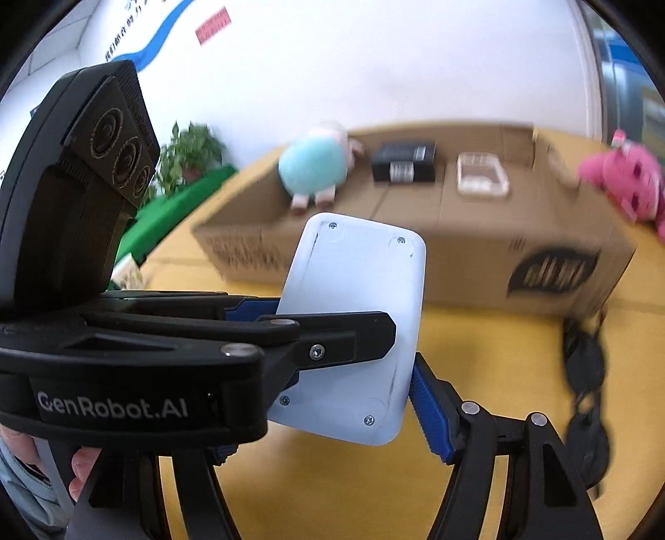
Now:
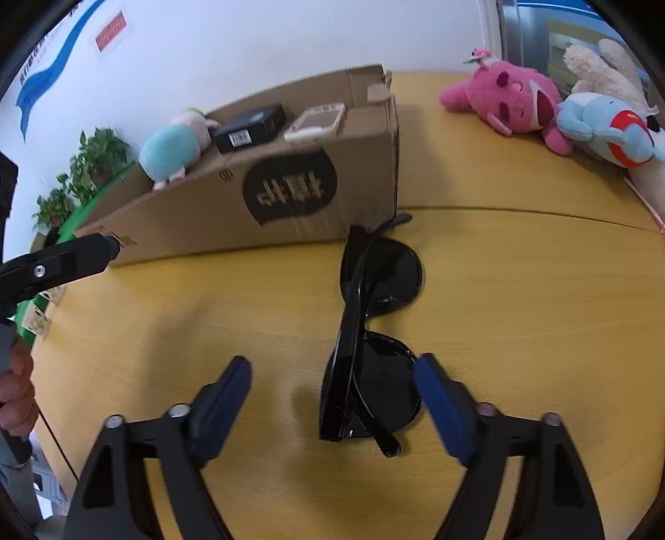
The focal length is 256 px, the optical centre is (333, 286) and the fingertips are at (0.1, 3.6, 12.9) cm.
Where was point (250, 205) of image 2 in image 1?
[515, 275]
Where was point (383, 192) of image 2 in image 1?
[603, 289]
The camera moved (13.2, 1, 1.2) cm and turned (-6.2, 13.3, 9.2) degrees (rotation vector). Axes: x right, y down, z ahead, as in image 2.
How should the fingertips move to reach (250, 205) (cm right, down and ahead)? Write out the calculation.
In image 1: (515, 275)
Lens distortion: too large to triangulate
Estimated depth ≈ 14.0 cm
Right of the camera ≈ -4.9 cm
Down from the camera ≈ -4.8 cm
From the fingertips = (right, down, depth) - fingertips = (-4.9, -4.8, 14.0) - (0.1, 3.6, 12.9) = (-5.0, -8.4, 1.1) cm
Between the fingers? no
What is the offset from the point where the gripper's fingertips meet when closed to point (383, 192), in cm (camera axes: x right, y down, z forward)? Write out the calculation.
In image 1: (603, 289)
Lens distortion: too large to triangulate
Estimated depth ≈ 12.5 cm
Right of the camera ≈ 2.6 cm
Down from the camera ≈ -4.9 cm
From the fingertips = (right, down, depth) - fingertips = (2.6, -4.9, 12.5) - (0.1, 3.6, 12.9) = (2.5, -8.5, -0.4) cm
Between the fingers? no
